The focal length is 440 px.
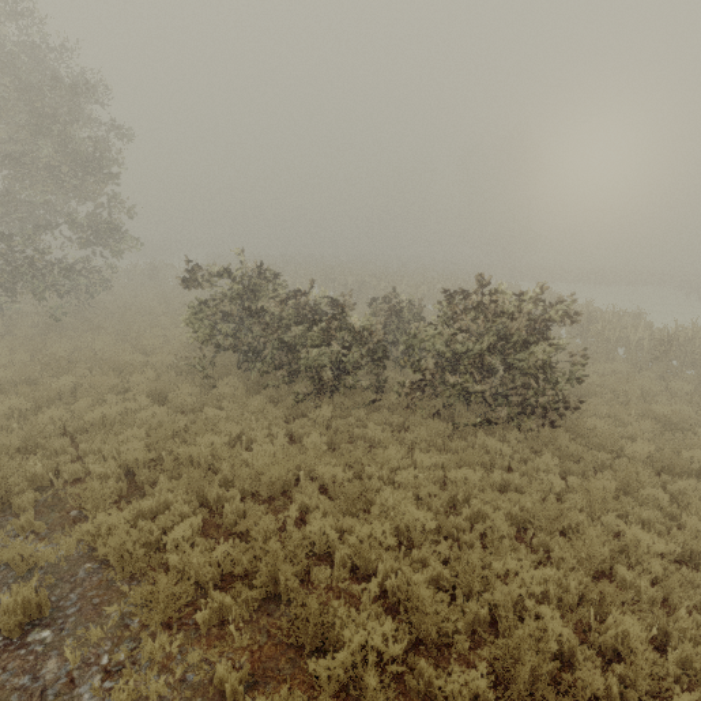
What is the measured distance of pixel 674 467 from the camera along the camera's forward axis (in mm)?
8182

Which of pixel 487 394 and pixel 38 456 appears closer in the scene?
pixel 38 456

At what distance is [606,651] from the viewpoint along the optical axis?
4788 mm

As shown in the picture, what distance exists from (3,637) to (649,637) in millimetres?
7405

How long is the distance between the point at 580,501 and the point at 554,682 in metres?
3.32

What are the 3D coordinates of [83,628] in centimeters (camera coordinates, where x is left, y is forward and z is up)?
(304, 511, -318)

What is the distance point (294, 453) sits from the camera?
28.6 ft

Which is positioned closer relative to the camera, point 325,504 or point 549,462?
point 325,504

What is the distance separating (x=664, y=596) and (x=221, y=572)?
6.03 metres

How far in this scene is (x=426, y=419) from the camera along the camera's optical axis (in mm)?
10345

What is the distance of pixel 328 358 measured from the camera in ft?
35.4

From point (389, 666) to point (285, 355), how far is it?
9.04 meters

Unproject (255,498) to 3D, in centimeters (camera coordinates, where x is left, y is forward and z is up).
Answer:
(163, 762, -257)

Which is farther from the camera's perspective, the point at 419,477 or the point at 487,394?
the point at 487,394

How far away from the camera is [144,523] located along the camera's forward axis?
6472mm

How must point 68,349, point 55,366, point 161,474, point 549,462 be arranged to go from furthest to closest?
1. point 68,349
2. point 55,366
3. point 549,462
4. point 161,474

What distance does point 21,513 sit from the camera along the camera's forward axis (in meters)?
6.83

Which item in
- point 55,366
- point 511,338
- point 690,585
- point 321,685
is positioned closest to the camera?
point 321,685

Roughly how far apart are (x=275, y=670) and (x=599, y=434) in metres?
8.02

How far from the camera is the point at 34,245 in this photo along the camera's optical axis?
49.6 feet
